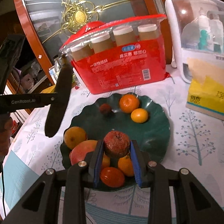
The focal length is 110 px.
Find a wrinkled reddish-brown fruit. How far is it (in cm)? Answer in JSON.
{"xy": [116, 143], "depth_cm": 10.9}
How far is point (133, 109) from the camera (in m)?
0.24
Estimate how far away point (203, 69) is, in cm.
17.2
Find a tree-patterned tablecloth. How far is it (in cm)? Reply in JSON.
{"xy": [206, 143], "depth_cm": 15.0}
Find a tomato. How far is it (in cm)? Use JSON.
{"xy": [112, 176], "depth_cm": 13.2}
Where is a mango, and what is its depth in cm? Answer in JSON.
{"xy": [82, 150], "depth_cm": 15.2}
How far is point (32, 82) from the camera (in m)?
1.12
